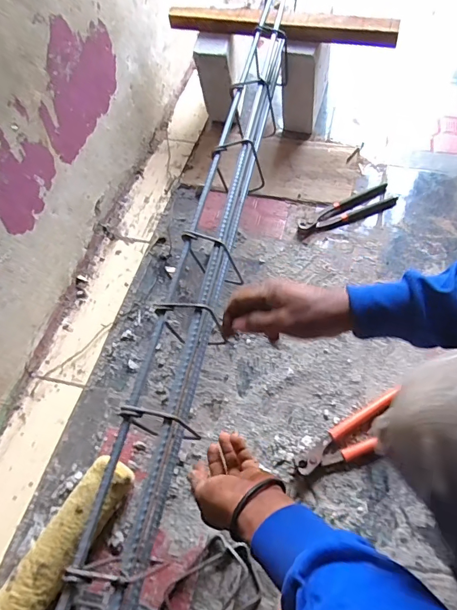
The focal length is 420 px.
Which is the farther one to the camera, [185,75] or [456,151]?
[185,75]

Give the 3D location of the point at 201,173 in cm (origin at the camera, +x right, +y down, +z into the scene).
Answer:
(-6.0, -30.8, 95.4)

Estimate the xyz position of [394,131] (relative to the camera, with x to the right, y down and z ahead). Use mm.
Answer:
(450, -468, 1042)

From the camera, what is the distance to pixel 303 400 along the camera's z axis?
0.683 metres

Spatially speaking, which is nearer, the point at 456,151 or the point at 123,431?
the point at 123,431

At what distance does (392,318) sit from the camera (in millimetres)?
405

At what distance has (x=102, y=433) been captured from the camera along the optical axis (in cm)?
71.3

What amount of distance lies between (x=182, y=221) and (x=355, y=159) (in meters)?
0.424

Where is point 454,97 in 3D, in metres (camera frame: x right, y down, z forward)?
(0.600, -0.548, 0.998)

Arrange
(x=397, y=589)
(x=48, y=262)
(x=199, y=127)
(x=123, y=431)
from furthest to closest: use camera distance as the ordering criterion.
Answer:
(x=199, y=127)
(x=48, y=262)
(x=123, y=431)
(x=397, y=589)

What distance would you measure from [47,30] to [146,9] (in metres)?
0.369

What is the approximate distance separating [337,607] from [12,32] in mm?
759

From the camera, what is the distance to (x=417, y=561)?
57.0cm

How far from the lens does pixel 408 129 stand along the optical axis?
103.5 centimetres

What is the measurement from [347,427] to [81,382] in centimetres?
45.1

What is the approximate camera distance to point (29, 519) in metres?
0.672

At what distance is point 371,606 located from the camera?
11.86 inches

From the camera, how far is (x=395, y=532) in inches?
23.11

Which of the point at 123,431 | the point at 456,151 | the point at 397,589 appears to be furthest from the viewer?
the point at 456,151

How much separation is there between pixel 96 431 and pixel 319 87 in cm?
90.0

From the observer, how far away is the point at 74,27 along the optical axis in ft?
2.292

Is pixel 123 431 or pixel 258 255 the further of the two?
pixel 258 255

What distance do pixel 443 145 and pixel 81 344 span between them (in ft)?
2.951
